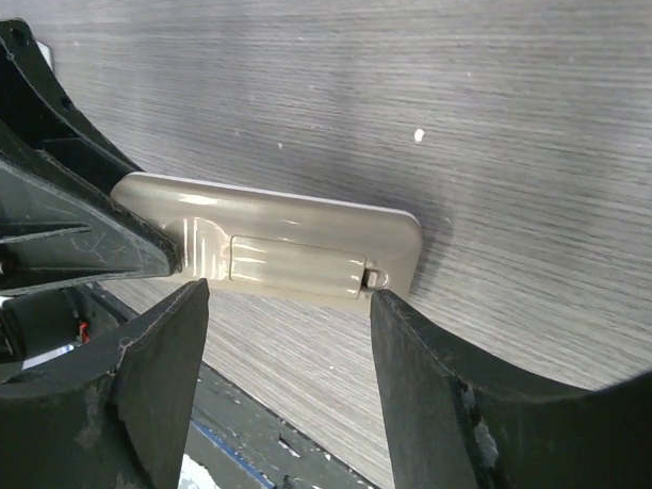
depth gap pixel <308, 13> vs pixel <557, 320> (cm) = 4
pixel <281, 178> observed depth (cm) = 25
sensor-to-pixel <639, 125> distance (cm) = 15
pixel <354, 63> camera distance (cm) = 21
